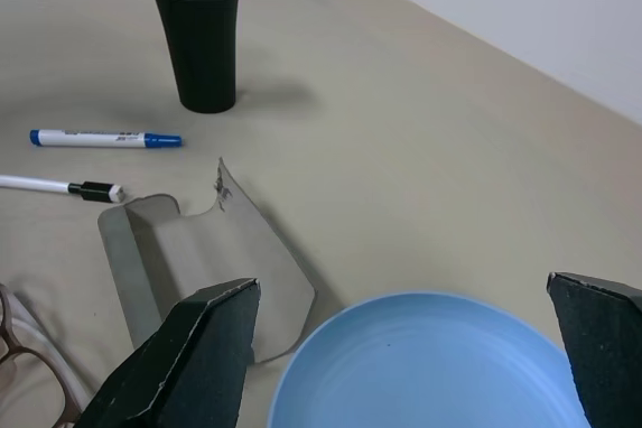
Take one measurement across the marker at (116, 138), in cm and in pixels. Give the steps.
Actual size: about 12.2 cm
Endpoints: (29, 137), (181, 140)
Size in pixels = sqrt((181 - 29)^2 + (140 - 137)^2) = 152 px
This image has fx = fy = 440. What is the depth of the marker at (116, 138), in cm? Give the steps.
Distance = focal length * actual size / size in pixels = 440 * 12.2 / 152 = 35.3 cm
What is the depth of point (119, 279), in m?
0.261
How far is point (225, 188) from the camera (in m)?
0.330
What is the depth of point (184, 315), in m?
0.076
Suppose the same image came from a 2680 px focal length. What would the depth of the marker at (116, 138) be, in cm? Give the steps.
Distance = focal length * actual size / size in pixels = 2680 * 12.2 / 152 = 215.1 cm
